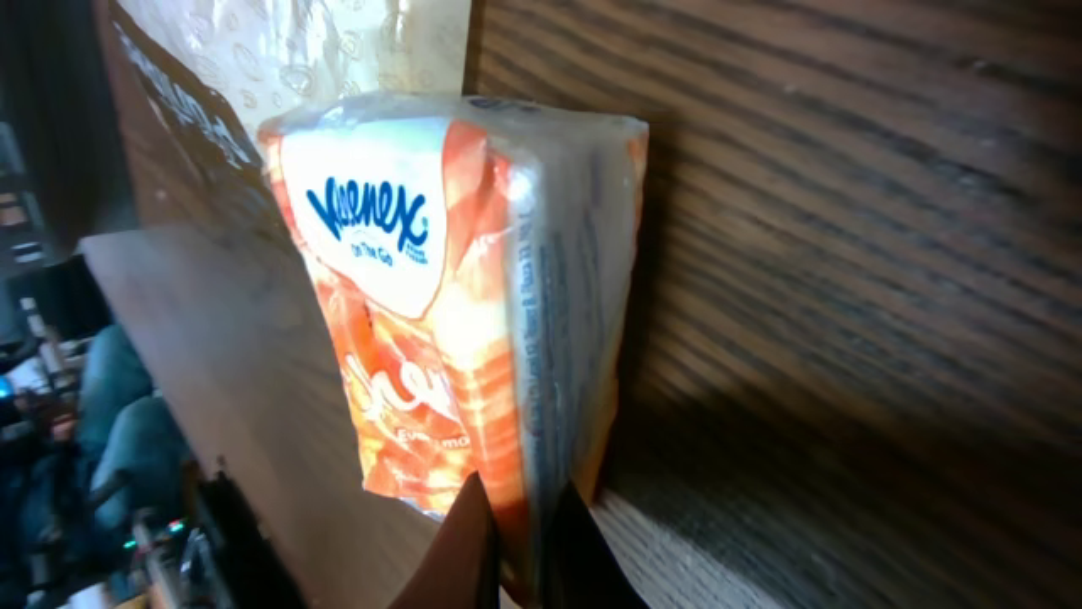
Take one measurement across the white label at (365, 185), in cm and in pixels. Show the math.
Real size ~ 2.4 cm
Endpoints: (365, 124), (365, 295)
Size in pixels = 295 - 124 = 171 px
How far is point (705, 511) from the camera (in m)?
0.087
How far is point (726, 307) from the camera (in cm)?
7.6
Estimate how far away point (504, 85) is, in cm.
9.4
